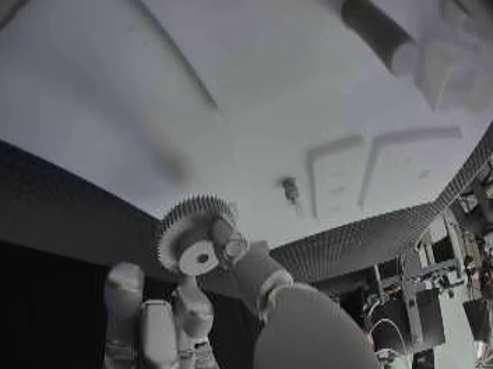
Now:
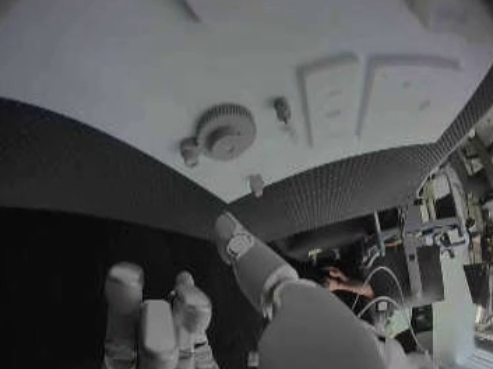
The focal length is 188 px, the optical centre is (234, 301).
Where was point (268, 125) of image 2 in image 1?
[276, 201]
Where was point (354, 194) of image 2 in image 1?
[354, 253]
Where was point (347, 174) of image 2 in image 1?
[348, 236]
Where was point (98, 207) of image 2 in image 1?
[108, 258]
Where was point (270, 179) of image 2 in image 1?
[275, 244]
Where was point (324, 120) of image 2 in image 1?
[329, 196]
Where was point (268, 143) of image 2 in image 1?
[275, 215]
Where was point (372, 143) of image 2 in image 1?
[373, 210]
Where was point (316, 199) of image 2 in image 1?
[318, 258]
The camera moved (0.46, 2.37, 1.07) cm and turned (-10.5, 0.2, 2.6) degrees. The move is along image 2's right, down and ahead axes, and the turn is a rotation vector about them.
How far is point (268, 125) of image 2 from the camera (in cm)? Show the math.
Same point in image 1: (276, 201)
Lens distortion: too large to triangulate
Depth by eye ≈ 16.5 cm
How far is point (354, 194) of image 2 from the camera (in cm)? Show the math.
Same point in image 1: (354, 253)
Lens distortion: too large to triangulate
Depth by eye ≈ 38.2 cm
